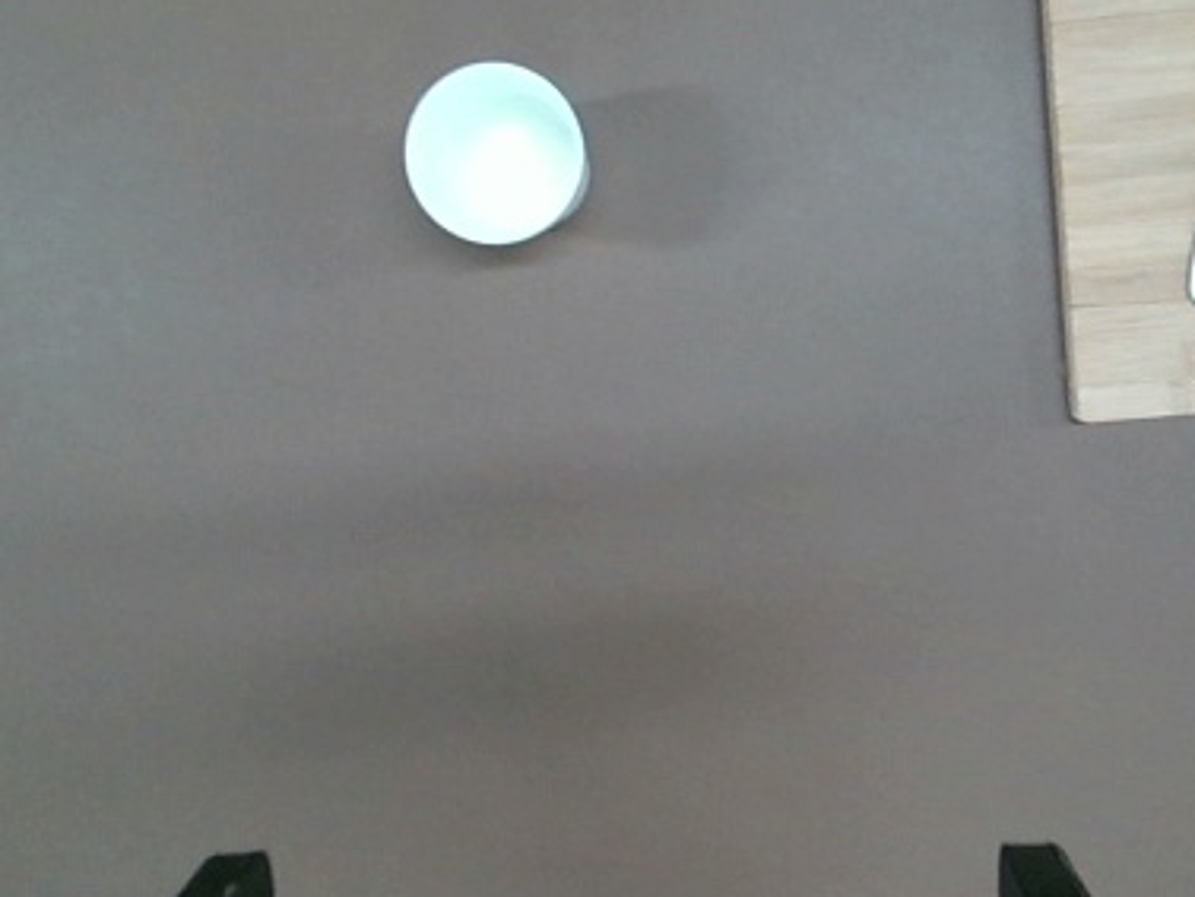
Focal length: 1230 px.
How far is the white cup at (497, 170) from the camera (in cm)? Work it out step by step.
Actual size ≈ 7.7 cm
Opposite edges: (476, 63), (512, 244)
Apparent size = sqrt((512 - 476)^2 + (244 - 63)^2) = 185 px
Depth = focal length * actual size / apparent size = 1230 * 7.7 / 185 = 51.2 cm
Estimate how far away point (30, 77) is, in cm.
61.6
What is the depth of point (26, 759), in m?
0.657
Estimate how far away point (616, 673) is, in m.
0.627
